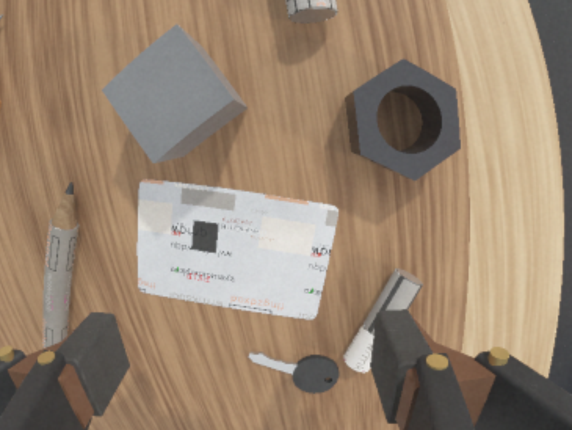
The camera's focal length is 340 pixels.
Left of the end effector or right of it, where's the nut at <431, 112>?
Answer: The side of the gripper that the nut at <431, 112> is on is the right.
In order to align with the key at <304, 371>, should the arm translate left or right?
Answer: The key at <304, 371> lies to the gripper's right.
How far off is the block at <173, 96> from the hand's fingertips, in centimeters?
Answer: The gap between the jaw tips and the block at <173, 96> is about 7.7 centimeters.
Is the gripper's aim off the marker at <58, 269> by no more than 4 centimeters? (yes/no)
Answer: no
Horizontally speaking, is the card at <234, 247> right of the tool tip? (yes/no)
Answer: no
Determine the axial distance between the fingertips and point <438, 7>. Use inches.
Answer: The forward distance from the fingertips along the gripper's axis to point <438, 7> is 2.6 inches.
